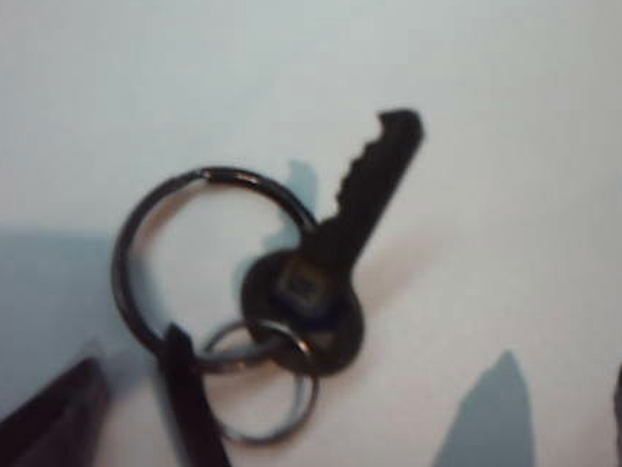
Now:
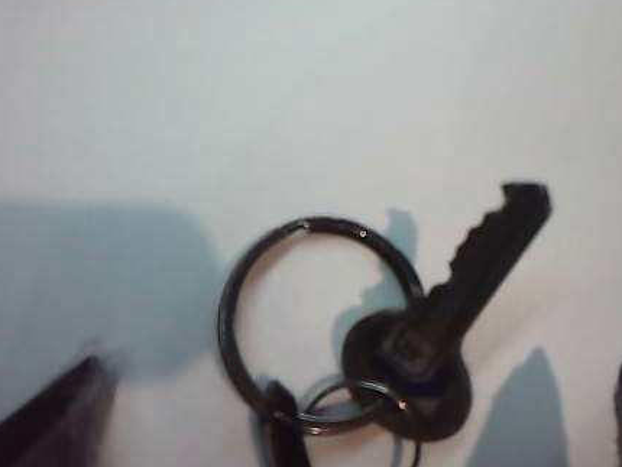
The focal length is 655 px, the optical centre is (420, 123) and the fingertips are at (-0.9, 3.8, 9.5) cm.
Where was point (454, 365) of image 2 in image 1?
[346, 295]
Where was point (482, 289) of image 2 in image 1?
[367, 218]
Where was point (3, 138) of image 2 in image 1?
out of view
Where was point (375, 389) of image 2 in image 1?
[272, 327]
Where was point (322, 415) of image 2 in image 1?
[219, 353]
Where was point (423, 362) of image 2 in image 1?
[316, 295]
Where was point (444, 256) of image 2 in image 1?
[332, 191]
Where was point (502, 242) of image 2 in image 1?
[383, 173]
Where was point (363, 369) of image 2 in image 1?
[262, 310]
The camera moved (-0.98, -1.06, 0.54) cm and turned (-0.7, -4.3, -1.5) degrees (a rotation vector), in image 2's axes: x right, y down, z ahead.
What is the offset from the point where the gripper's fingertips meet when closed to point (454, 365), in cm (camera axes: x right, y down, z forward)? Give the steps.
Match in image 1: (346, 295)
Lens distortion: small
Corrected for the turn = (346, 295) rotated by (0.7, 4.3, 1.5) degrees = (391, 284)
Disparity in y = 284 - 365 = -81 px
Pixels from centre = 284 - 123 = 161 px
Depth = (focal length * move down - pixels from centre * move ahead) / disparity = (655 * (-1.06) - 161 * 0.54) / (-81) = (-694.3 - 86.94) / (-81) = -781.24 / (-81) = 9.6 cm
Right of the camera = (x - centre x) * depth / focal length = (454 - 420) * 9.6 / 655 = 0.5 cm
Down from the camera = (y - centre y) * depth / focal length = (365 - 123) * 9.6 / 655 = 3.5 cm
From the fingertips = (right, down, depth) - fingertips = (0.5, 3.5, 9.6) - (-0.9, 3.8, 9.5) = (1.4, -0.3, 0.1) cm
Would closing now pinch that exact spot? yes
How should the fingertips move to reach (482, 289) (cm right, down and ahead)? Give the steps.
Match in image 1: (367, 218)
Lens distortion: small
Corrected for the turn = (367, 218) rotated by (0.7, 4.3, 1.5) degrees = (414, 209)
Disparity in y = 209 - 289 = -80 px
Pixels from centre = 209 - 123 = 86 px
Depth = (focal length * move down - pixels from centre * move ahead) / disparity = (655 * (-1.06) - 86 * 0.54) / (-80) = (-694.3 - 46.44) / (-80) = -740.74 / (-80) = 9.3 cm
Right of the camera = (x - centre x) * depth / focal length = (482 - 420) * 9.3 / 655 = 0.9 cm
Down from the camera = (y - centre y) * depth / focal length = (289 - 123) * 9.3 / 655 = 2.4 cm
From the fingertips = (right, down, depth) - fingertips = (0.9, 2.4, 9.3) - (-0.9, 3.8, 9.5) = (1.8, -1.4, -0.2) cm
Would closing now pinch that exact spot? maybe
